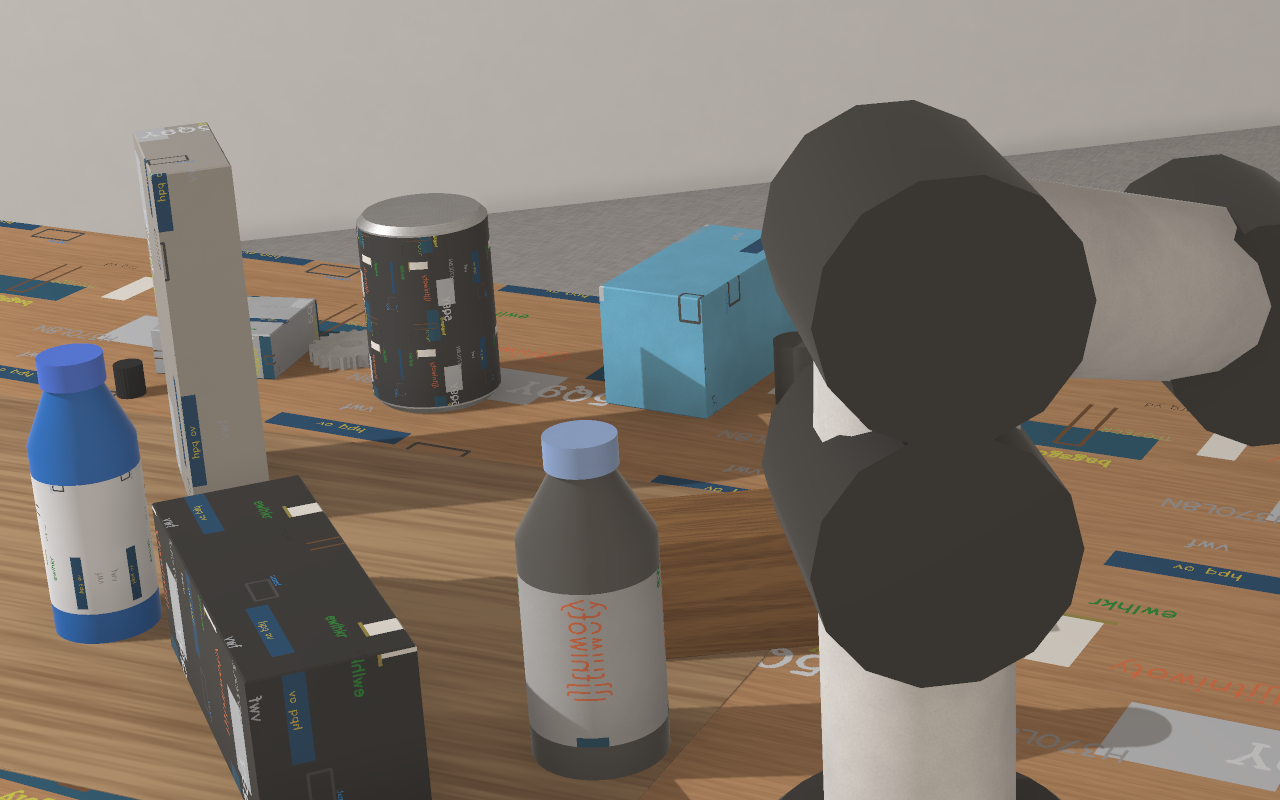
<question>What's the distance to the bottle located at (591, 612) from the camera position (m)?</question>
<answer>~0.93 m</answer>
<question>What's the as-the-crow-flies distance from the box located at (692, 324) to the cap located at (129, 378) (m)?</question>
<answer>~0.34 m</answer>
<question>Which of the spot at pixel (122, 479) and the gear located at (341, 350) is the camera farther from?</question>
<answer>the gear located at (341, 350)</answer>
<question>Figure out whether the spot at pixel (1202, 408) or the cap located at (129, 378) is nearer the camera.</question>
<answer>the spot at pixel (1202, 408)</answer>
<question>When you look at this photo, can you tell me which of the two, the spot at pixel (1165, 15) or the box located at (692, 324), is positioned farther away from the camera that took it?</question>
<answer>the spot at pixel (1165, 15)</answer>
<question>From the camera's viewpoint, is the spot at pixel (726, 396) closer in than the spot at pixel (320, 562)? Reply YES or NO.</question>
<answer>NO</answer>
